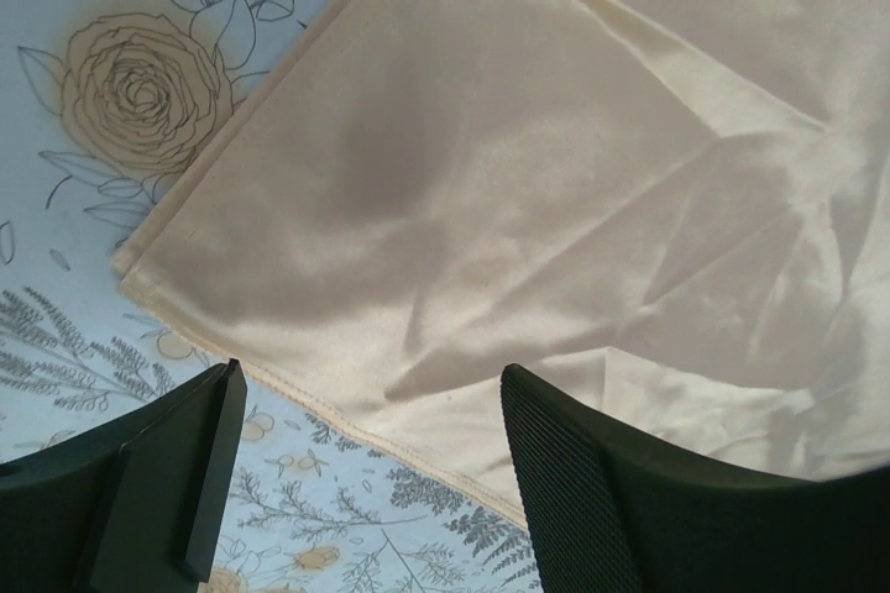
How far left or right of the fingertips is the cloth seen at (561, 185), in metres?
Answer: right: 0.063
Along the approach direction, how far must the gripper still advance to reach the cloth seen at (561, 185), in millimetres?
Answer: 61
